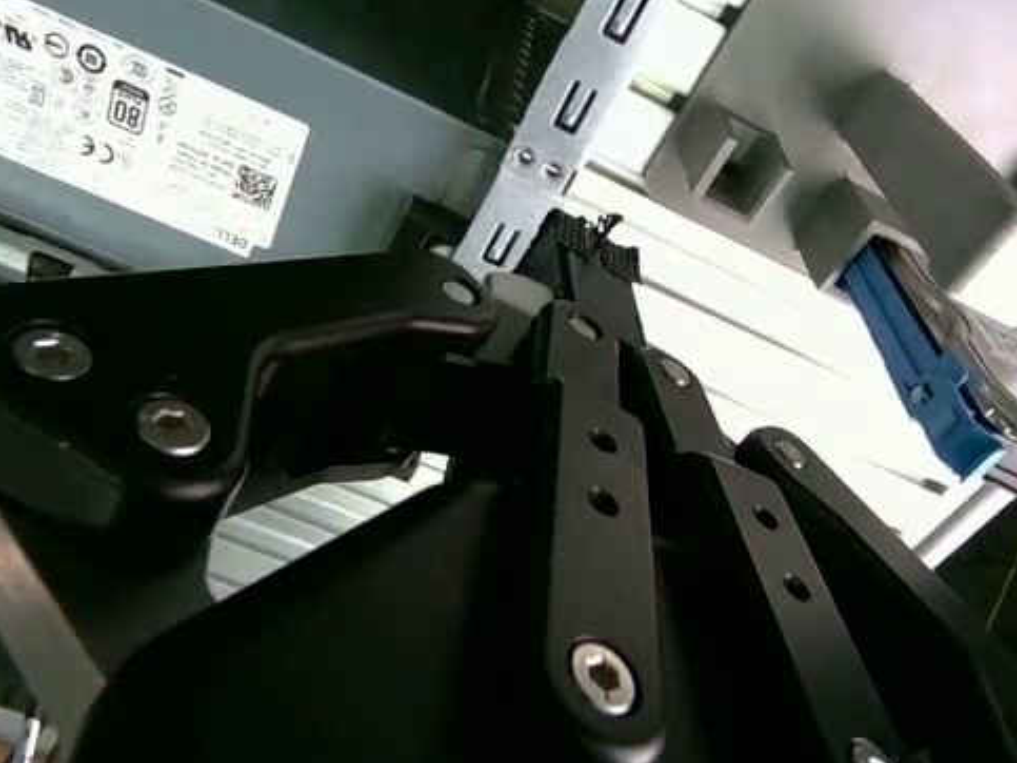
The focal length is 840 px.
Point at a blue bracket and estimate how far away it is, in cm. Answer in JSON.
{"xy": [931, 376], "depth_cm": 26.8}
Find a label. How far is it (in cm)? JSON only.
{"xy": [74, 102], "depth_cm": 20.1}
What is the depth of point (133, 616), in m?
0.07
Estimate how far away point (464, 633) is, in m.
0.07
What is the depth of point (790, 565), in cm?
8.8
